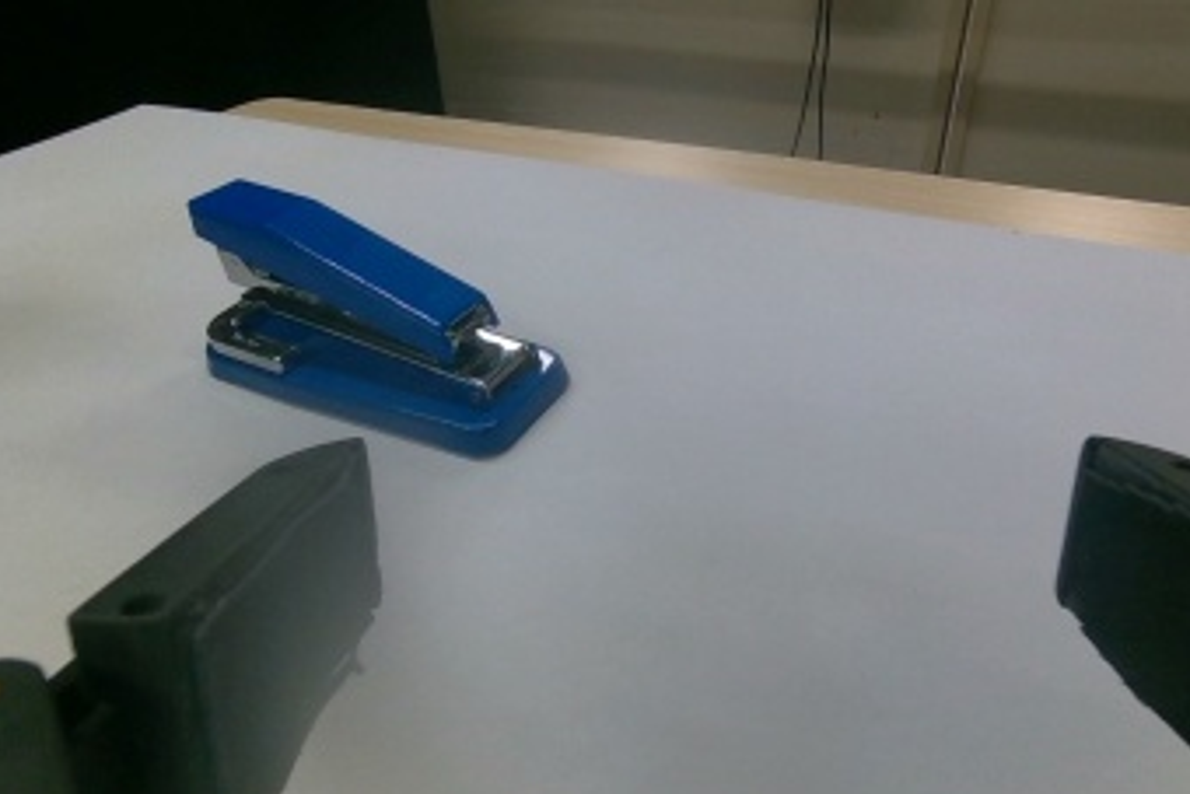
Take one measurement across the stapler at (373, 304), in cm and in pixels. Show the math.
Physical span ~ 5.9 cm
Opposite edges: (337, 414), (395, 241)
Apparent span = sqrt((395 - 337)**2 + (414 - 241)**2) = 182 px
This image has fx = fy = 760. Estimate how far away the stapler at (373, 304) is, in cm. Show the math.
Distance = focal length * physical span / apparent span = 760 * 5.9 / 182 = 24.6 cm
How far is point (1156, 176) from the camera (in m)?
1.253
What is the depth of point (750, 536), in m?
0.202
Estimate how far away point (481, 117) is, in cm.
161.1
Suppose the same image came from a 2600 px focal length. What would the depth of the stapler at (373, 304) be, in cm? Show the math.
Distance = focal length * physical span / apparent span = 2600 * 5.9 / 182 = 84.3 cm
